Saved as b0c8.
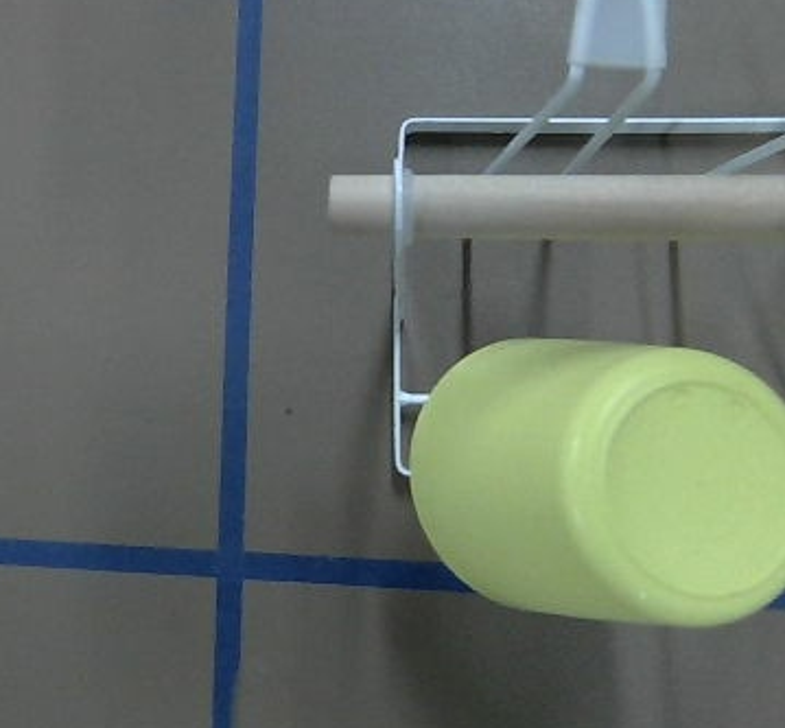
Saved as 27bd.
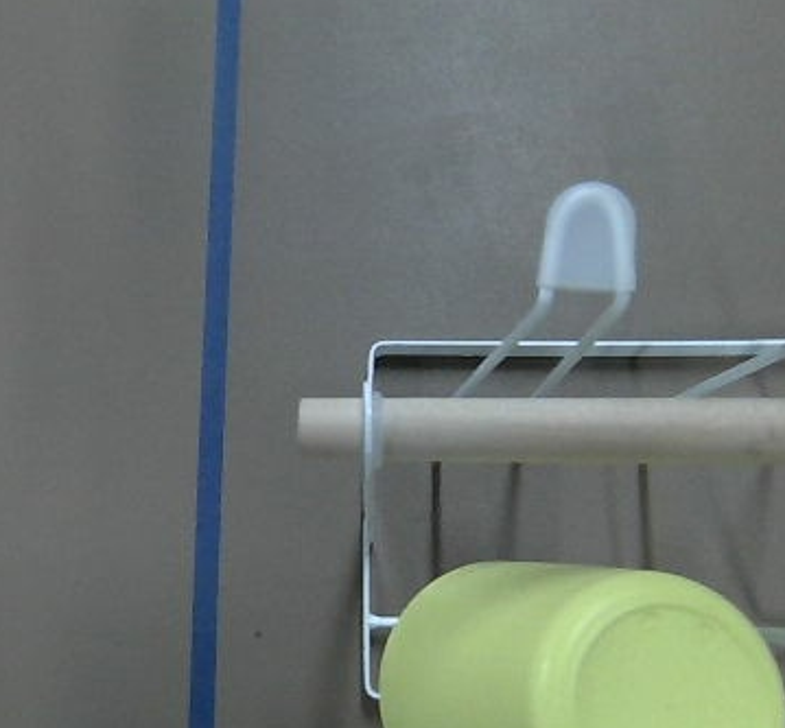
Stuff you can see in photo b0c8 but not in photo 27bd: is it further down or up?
down
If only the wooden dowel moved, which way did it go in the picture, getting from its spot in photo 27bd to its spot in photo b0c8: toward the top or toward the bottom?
toward the top
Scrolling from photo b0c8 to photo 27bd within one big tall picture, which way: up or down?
up
